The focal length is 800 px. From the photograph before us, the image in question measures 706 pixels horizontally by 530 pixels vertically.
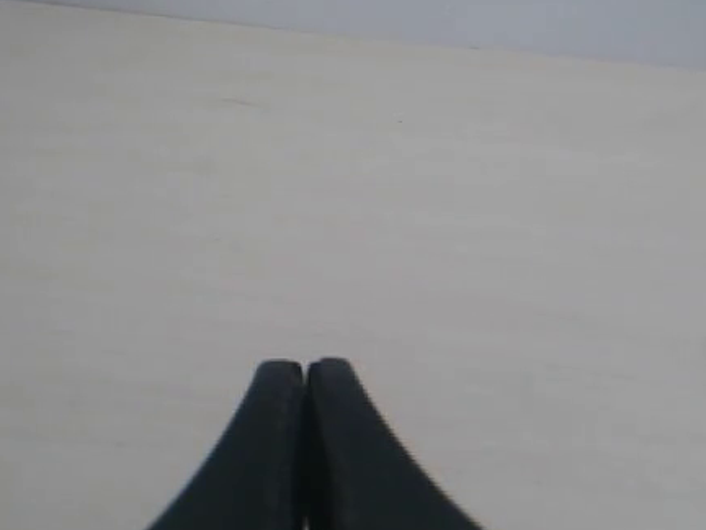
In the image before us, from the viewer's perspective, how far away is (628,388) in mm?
389

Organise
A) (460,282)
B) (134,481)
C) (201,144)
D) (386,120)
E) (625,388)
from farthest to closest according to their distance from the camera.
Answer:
(386,120) > (201,144) > (460,282) > (625,388) > (134,481)

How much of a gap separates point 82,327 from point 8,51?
0.992 ft

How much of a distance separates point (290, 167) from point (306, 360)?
165 mm

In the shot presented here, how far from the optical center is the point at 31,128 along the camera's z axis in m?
0.492

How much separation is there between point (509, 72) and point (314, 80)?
0.167 metres

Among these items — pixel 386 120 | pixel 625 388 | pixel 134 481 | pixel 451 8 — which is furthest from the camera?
pixel 451 8

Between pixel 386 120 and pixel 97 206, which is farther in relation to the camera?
pixel 386 120

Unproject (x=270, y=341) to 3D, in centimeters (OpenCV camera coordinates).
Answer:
(-3.9, 3.5, 37.8)

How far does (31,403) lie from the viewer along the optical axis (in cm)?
33.1

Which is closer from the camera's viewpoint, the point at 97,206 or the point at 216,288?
the point at 216,288

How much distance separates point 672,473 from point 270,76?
383 millimetres

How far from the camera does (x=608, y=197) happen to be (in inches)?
20.57

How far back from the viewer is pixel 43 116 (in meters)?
0.505

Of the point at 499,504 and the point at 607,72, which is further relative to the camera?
the point at 607,72

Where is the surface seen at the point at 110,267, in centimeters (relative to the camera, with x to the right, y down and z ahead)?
(-12.2, 0.1, 40.1)

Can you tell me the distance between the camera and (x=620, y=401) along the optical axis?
382mm

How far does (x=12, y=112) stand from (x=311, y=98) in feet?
0.672

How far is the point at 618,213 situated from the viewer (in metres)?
0.508

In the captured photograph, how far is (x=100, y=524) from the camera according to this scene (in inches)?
11.62

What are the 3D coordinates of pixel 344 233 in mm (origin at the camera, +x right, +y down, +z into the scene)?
(-5, -18, 453)

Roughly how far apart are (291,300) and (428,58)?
13.14 inches

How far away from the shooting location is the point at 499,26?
0.671m
